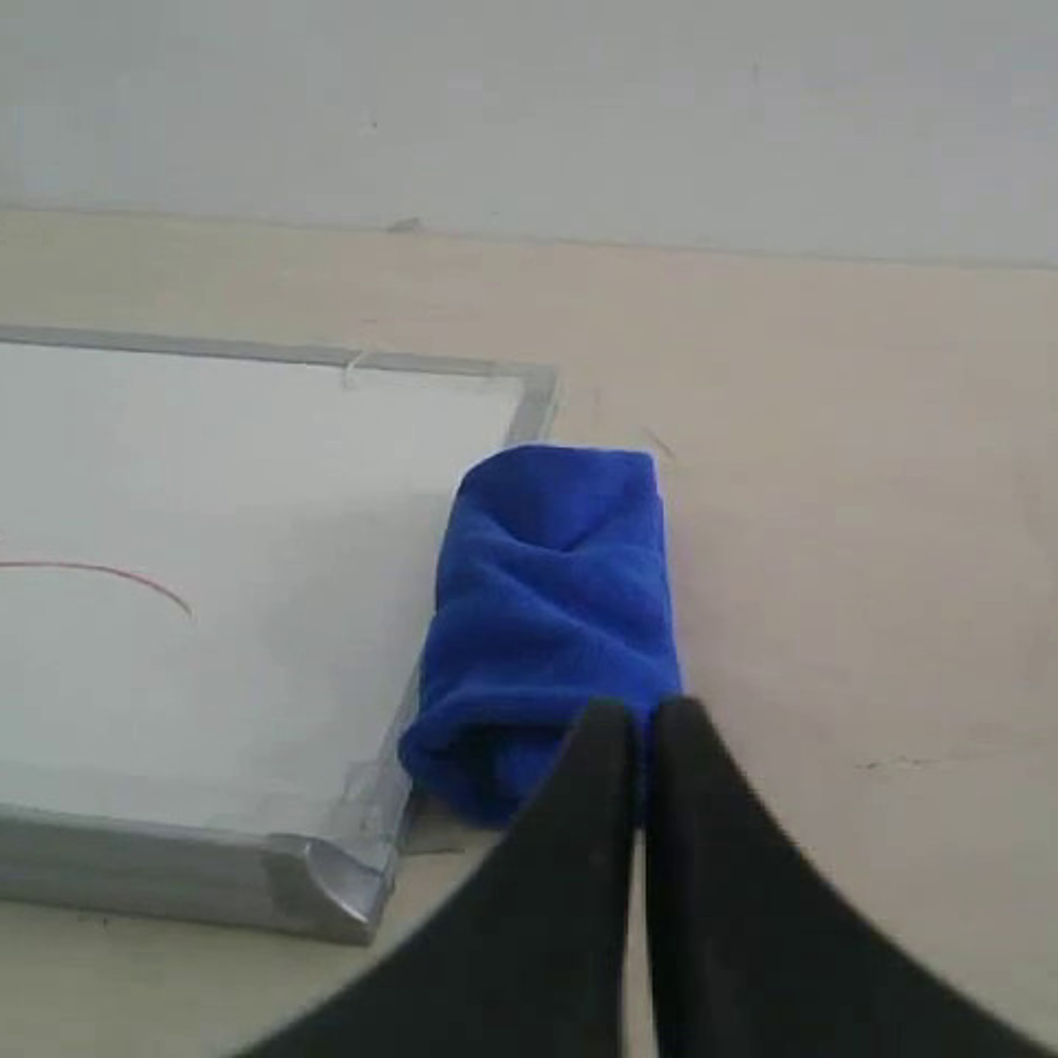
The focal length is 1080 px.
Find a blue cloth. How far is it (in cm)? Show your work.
Pixel: (556, 596)
Edges: (436, 612), (677, 662)
Apparent size = √((677 − 436)² + (662 − 612)²) = 246 px
True size ≈ 8.2 cm
Distance from the camera = focal length × true size ÷ apparent size = 1080 × 8.2 ÷ 246 = 36.0 cm
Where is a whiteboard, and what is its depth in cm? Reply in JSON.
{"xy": [195, 662], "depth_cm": 37.7}
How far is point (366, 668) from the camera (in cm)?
37.5
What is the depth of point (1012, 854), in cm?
32.4
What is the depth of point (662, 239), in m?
0.68
